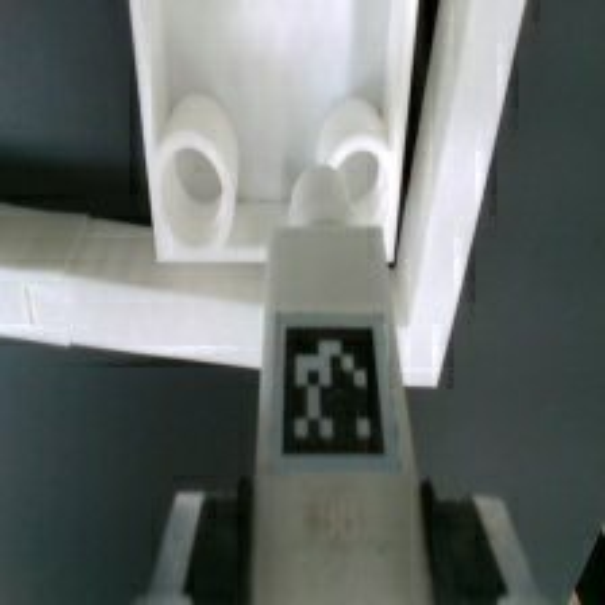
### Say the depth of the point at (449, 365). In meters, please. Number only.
0.248

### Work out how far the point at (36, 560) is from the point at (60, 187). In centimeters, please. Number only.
16.0

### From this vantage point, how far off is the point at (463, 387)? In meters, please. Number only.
0.254

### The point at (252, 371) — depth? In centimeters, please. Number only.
24.0

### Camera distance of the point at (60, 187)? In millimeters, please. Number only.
202

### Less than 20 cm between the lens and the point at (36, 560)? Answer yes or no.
no

